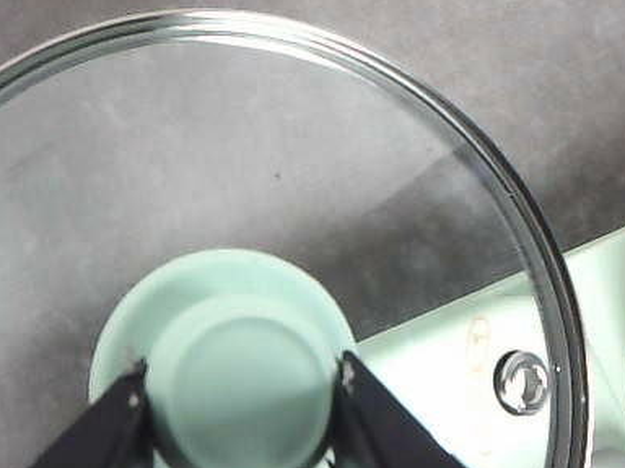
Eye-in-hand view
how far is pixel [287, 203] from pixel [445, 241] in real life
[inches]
Estimated: 3.1 inches.

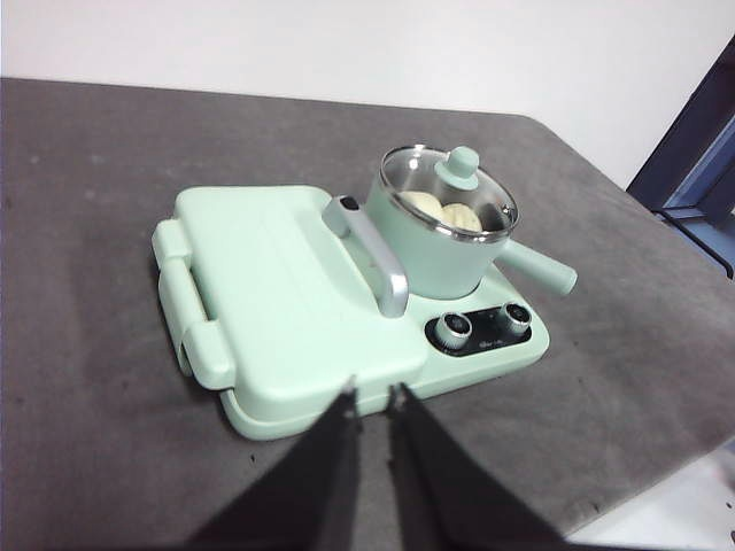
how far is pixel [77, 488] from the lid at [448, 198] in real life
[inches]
Estimated: 15.6 inches.

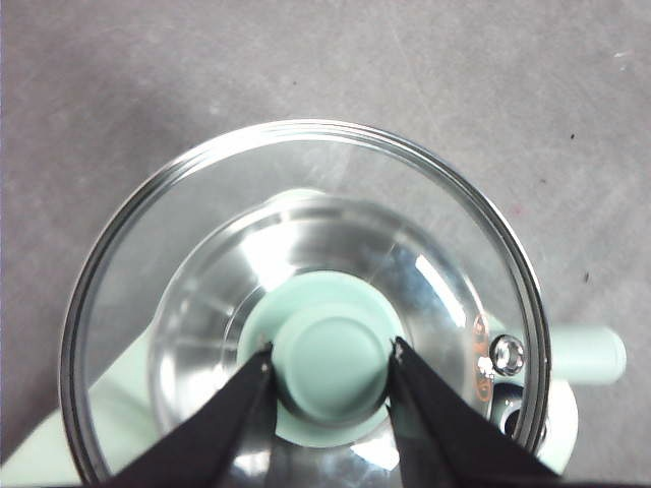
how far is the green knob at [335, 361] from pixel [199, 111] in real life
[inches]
Estimated: 12.8 inches.

